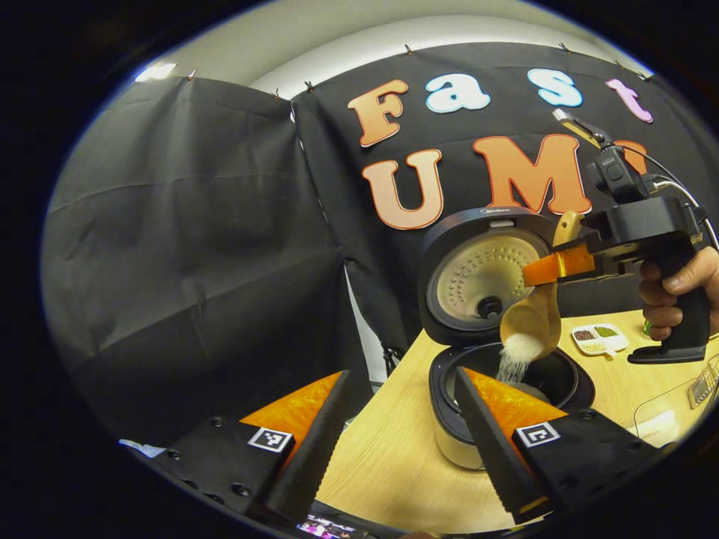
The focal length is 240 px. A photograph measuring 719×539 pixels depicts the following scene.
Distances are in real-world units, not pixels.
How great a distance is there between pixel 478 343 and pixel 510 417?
343mm

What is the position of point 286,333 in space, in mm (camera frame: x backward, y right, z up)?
(-764, -253, -243)

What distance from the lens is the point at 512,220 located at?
0.24 metres

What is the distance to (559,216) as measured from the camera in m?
0.52

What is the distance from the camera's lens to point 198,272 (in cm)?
52.1

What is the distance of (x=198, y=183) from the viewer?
53.9 centimetres

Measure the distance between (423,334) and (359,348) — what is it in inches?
21.19

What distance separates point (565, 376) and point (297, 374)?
32.67 inches

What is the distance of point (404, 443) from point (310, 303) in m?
0.66

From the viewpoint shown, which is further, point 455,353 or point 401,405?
point 401,405

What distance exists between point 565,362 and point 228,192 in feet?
3.02

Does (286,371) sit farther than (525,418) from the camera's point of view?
Yes

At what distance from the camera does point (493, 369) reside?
0.34 meters

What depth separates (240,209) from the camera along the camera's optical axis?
0.67 m

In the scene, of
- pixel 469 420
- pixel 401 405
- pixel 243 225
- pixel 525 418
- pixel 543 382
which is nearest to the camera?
pixel 525 418

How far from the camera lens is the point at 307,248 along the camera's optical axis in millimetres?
910

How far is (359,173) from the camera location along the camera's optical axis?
0.92 m

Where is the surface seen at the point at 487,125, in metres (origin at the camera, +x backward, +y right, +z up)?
(-0.568, 0.398, 0.548)

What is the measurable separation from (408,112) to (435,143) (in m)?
0.20

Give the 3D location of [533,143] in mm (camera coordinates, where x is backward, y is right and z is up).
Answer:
(-497, 518, 457)

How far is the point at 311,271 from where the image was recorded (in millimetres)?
888

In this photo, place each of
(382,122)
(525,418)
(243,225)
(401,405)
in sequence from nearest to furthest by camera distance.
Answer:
(525,418)
(401,405)
(243,225)
(382,122)

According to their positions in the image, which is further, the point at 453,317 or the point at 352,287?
the point at 352,287
